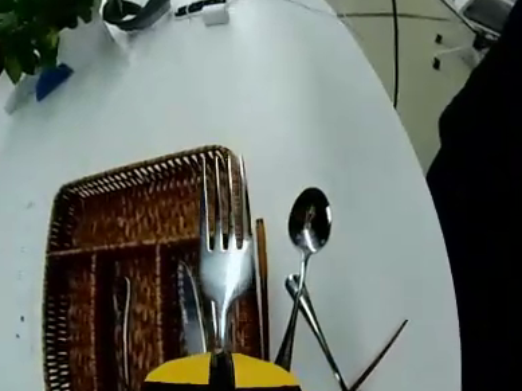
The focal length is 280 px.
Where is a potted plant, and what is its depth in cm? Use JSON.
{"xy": [34, 30], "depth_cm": 36.5}
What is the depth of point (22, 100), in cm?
60.5
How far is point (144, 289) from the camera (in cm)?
30.6
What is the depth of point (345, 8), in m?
1.417
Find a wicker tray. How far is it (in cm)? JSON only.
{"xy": [125, 221], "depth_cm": 34.5}
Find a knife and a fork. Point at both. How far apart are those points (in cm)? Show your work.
Knife: pixel (188, 294), depth: about 28.9 cm
Fork: pixel (227, 268), depth: about 13.3 cm
Offset in the image plane: about 7.0 cm
Depth offset = 28.9 - 13.3 = 15.6 cm
Straight-line distance = sqrt(offset in the image plane^2 + depth offset^2) = sqrt(7.0^2 + 15.6^2) = 17.1 cm
